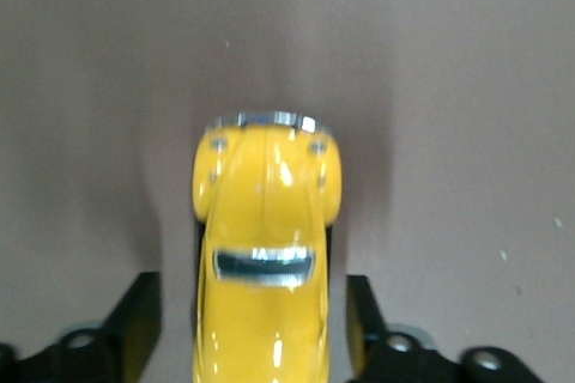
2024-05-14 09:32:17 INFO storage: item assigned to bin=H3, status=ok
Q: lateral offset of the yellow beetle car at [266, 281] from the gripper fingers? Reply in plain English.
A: Estimate: 0.005 m right.
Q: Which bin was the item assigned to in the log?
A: H3
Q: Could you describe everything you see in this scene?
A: A shiny yellow toy car, shaped like a classic Beetle, sits on a plain greyish surface and is seen from above. Two black gripper fingers with metal screws are on either side of it. The surface has a few small light specks, and the lower part of the car is cut off by the edge of the photo.
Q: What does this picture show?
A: It shows a yellow toy car between two black gripper fingers on a plain greyish surface.
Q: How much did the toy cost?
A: The photo can't tell me that.
